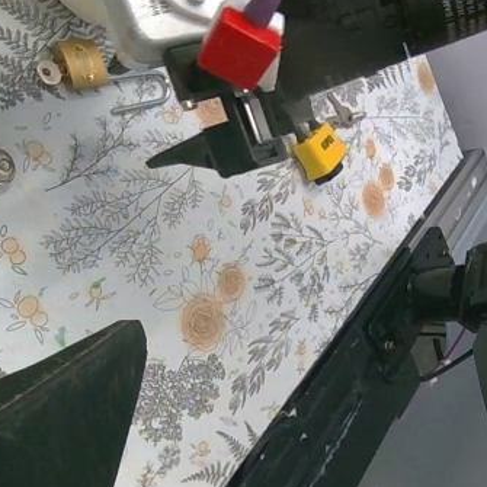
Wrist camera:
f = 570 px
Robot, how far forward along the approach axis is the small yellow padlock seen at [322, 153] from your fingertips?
318mm.
